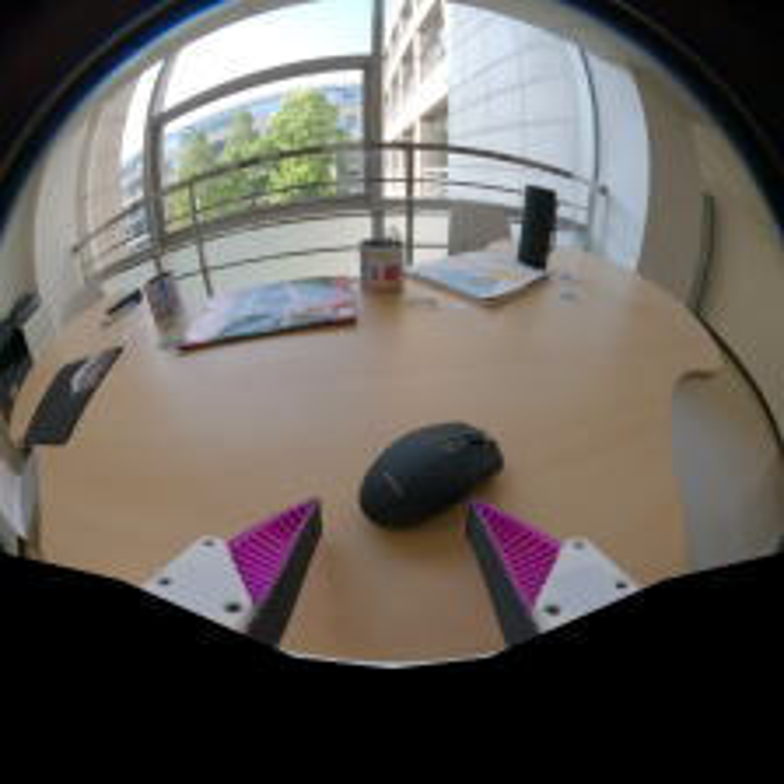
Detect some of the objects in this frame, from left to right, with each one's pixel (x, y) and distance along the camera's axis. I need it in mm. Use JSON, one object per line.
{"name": "colorful magazine", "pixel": [278, 306], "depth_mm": 451}
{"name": "black computer mouse", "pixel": [425, 470], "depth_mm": 190}
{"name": "white chair", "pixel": [474, 225], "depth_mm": 1248}
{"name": "open book", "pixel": [484, 278], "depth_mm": 531}
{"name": "black cylindrical speaker", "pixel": [540, 204], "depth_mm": 551}

